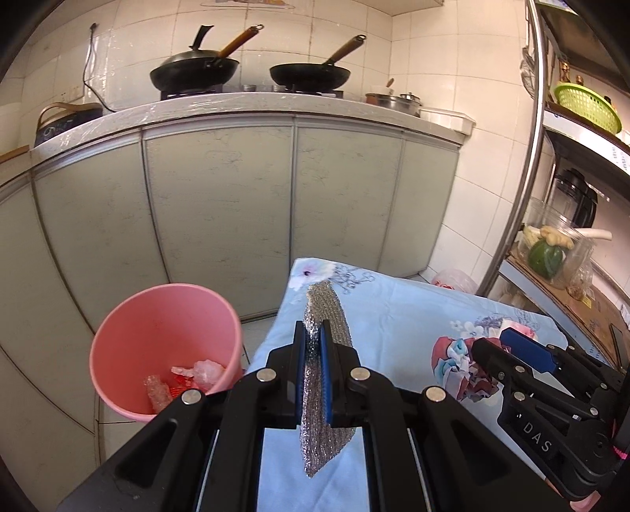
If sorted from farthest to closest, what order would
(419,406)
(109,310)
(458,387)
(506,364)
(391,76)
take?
(391,76) → (109,310) → (458,387) → (506,364) → (419,406)

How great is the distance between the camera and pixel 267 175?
0.61m

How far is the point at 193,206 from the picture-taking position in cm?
56.7

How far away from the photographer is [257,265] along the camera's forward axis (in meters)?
0.76

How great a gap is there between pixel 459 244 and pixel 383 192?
0.51m

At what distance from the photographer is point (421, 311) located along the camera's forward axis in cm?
34.4

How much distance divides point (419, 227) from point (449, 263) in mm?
271

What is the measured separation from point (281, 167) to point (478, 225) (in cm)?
85.7

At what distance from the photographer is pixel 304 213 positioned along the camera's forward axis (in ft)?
2.39

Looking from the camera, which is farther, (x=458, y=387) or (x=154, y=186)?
(x=154, y=186)

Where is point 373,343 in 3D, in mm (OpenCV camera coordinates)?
(77, 97, 295)

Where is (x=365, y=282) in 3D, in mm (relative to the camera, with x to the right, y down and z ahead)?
(84, 23, 380)

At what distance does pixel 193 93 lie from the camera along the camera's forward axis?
0.59 metres

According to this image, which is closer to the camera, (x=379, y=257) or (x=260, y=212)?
(x=260, y=212)

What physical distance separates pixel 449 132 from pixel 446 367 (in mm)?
985

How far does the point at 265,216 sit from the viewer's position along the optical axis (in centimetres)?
67.7

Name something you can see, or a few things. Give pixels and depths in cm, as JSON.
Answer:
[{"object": "bin", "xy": [130, 355], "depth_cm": 29.0}, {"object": "kitchen cabinets", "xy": [221, 205], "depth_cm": 60.0}]

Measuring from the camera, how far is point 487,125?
677 millimetres
